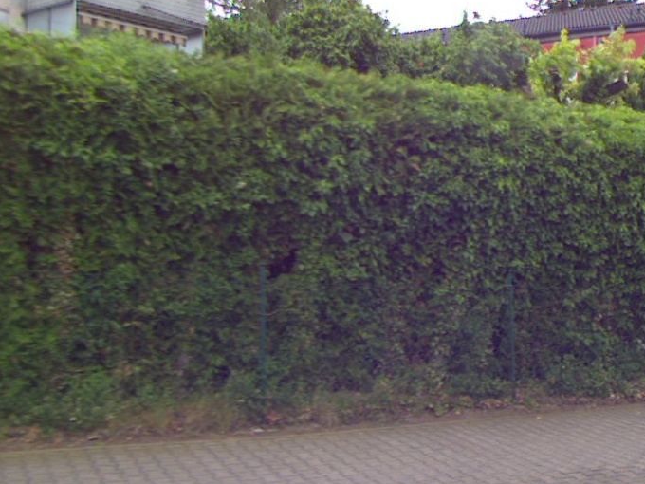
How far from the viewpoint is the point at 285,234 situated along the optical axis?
28.3 feet

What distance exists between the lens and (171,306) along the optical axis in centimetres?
821

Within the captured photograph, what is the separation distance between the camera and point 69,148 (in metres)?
7.62

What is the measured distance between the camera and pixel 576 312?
10.2m

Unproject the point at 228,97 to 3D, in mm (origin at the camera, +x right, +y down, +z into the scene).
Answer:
(-749, -1148, 8011)

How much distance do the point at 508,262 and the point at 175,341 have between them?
137 inches

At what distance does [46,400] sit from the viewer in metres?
7.46

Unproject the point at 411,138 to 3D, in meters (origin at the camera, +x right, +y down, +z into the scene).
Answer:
(0.85, -0.93, 8.77)

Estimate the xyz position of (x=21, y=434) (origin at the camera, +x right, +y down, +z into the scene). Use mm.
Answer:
(-2190, 1372, 7253)

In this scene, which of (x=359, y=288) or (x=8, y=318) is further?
(x=359, y=288)

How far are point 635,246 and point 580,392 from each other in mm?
1730

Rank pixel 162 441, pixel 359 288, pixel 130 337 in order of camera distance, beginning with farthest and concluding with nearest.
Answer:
pixel 359 288
pixel 130 337
pixel 162 441

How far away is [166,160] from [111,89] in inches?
27.6

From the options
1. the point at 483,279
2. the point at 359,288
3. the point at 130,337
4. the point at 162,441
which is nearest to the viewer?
the point at 162,441

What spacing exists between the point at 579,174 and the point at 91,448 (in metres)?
5.43

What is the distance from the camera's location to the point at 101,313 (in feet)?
26.1

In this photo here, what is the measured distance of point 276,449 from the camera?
23.2 ft

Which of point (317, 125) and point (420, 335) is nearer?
point (317, 125)

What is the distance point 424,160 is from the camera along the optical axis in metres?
8.79

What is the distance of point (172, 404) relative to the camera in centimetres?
795

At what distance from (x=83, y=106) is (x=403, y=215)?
2.99 meters

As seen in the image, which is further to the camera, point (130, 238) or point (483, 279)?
point (483, 279)

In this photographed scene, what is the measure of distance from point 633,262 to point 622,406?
5.74 ft
